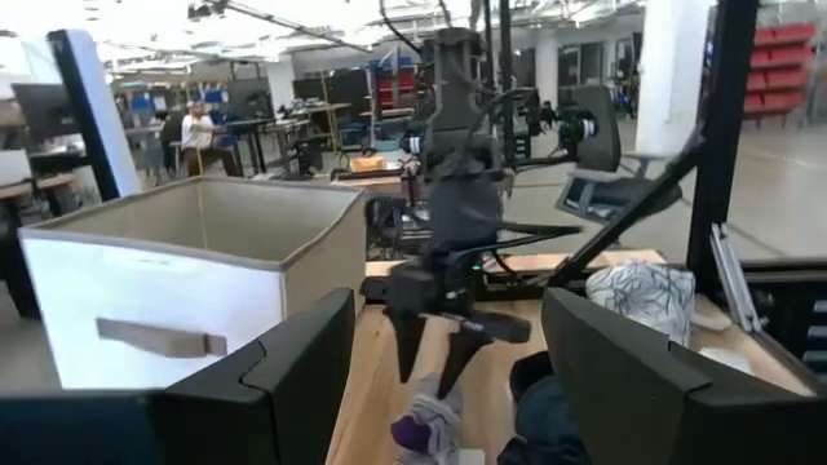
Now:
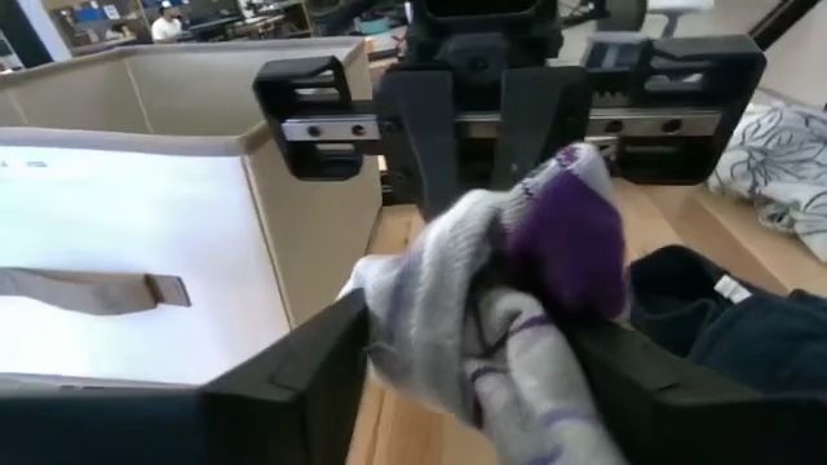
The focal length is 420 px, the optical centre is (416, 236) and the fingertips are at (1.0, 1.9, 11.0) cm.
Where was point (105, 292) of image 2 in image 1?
[176, 342]
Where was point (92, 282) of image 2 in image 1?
[170, 335]
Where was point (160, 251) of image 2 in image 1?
[218, 320]
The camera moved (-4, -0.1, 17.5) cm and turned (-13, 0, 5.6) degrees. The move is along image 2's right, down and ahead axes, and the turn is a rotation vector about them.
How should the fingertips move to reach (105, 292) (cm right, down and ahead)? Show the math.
In image 1: (176, 342)
Lens distortion: small
Without the rotation = (176, 342) rotated by (13, 0, -5.6) degrees = (191, 267)
Parallax in x = 191 - 105 = 86 px
Pixels from centre = 191 - 416 = -225 px
Depth = (focal length * move right - pixels from centre * move ahead) / parallax = (420 * (-4) - (-225) * 17.5) / 86 = (-1680 - (-3937.5)) / 86 = 2257.5 / 86 = 26.2 cm
Right of the camera ~ -19.6 cm
Down from the camera ~ 3.5 cm
From the fingertips = (right, down, depth) - fingertips = (-19.6, 3.5, 26.2) - (1.0, 1.9, 11.0) = (-20.6, 1.6, 15.2) cm
If I closed now, would that point be between the fingertips? no
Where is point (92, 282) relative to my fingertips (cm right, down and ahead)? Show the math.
In image 1: (170, 335)
Lens distortion: small
Without the rotation = (170, 335) rotated by (13, 0, -5.6) degrees = (184, 261)
Parallax in x = 184 - 92 = 92 px
Pixels from centre = 184 - 416 = -232 px
Depth = (focal length * move right - pixels from centre * move ahead) / parallax = (420 * (-4) - (-232) * 17.5) / 92 = (-1680 - (-4060)) / 92 = 2380 / 92 = 25.9 cm
Right of the camera ~ -20.3 cm
Down from the camera ~ 2.8 cm
From the fingertips = (right, down, depth) - fingertips = (-20.3, 2.8, 25.9) - (1.0, 1.9, 11.0) = (-21.3, 0.9, 14.9) cm
If I closed now, would that point be between the fingertips? no
